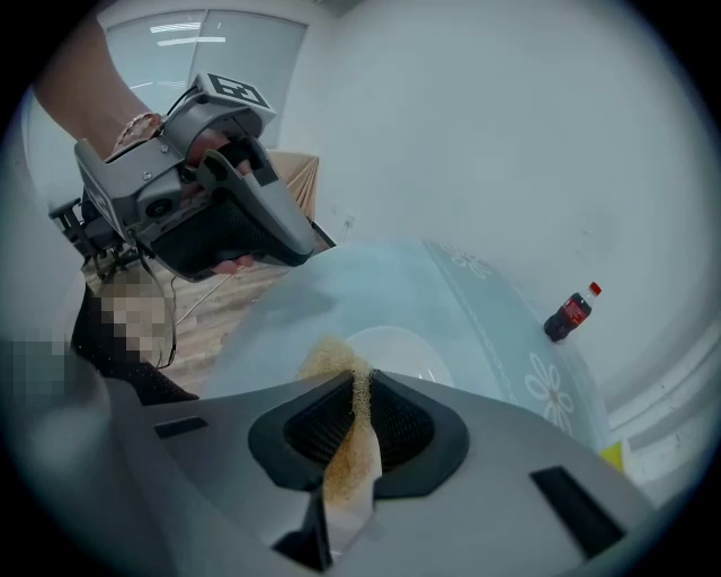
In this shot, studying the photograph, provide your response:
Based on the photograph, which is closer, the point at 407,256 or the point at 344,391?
the point at 344,391

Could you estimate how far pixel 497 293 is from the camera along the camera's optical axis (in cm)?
33.4

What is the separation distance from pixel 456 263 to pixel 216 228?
44.1 centimetres

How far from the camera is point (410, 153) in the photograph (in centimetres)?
75.9

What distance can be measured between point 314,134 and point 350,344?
82.79 inches

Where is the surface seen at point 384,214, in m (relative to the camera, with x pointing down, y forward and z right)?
(-0.465, 1.027, 0.144)

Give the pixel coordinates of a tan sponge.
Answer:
(353, 451)

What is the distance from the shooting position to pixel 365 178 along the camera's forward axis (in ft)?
3.477

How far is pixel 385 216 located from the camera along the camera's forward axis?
3.359 ft

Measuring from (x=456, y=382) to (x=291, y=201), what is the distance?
0.227 m

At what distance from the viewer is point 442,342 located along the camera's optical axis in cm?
18.7

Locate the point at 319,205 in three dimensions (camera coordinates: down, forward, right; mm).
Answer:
(-852, 1639, -438)

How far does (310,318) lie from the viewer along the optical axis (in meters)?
0.165

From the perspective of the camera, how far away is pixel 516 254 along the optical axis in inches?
20.77

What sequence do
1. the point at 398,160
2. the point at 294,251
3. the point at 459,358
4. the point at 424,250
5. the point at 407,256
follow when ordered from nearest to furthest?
the point at 294,251
the point at 459,358
the point at 407,256
the point at 424,250
the point at 398,160

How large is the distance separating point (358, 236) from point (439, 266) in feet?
3.356

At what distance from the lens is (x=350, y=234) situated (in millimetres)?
1351

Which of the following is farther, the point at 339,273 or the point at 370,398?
the point at 339,273
